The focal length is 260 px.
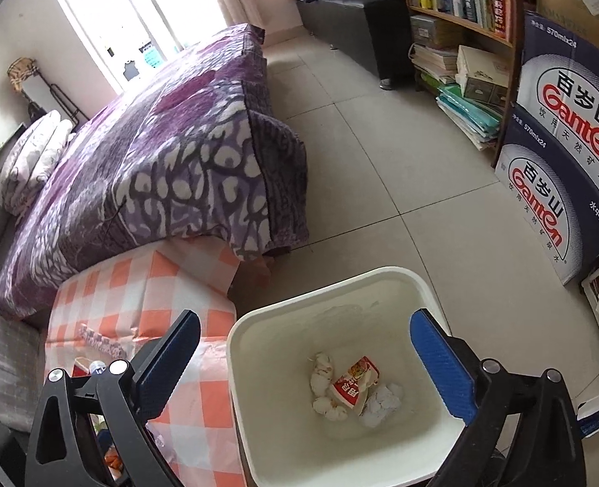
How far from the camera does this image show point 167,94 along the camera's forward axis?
0.59 meters

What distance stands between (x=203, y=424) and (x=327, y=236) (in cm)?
49.4

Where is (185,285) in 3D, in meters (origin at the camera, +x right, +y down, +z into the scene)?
(-0.174, 0.064, 0.367)

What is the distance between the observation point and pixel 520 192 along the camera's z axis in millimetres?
464

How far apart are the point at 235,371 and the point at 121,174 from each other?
415 mm

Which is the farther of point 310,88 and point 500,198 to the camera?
point 310,88

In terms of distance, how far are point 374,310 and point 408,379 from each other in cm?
17.6

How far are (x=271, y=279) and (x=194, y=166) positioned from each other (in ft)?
1.10

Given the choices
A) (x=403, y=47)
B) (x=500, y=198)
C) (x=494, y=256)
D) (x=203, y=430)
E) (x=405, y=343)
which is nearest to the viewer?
(x=203, y=430)

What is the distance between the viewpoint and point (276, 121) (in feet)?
1.35

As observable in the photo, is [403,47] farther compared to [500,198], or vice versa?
[403,47]

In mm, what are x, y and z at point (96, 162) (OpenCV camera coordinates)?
(-552, -216, 517)

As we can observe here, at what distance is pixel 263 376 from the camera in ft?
1.01

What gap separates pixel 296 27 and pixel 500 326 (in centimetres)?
242.3

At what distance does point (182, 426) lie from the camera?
0.23 m

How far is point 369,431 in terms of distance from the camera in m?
0.36

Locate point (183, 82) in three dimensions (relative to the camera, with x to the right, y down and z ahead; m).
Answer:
(-0.342, -0.466, 0.595)

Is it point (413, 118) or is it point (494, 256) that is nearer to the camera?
point (494, 256)

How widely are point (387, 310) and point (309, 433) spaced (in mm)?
255

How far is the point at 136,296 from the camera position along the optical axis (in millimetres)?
358

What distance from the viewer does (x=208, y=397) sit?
24.8cm

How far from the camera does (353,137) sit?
0.79 metres

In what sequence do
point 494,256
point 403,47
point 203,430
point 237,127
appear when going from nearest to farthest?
point 203,430
point 237,127
point 494,256
point 403,47
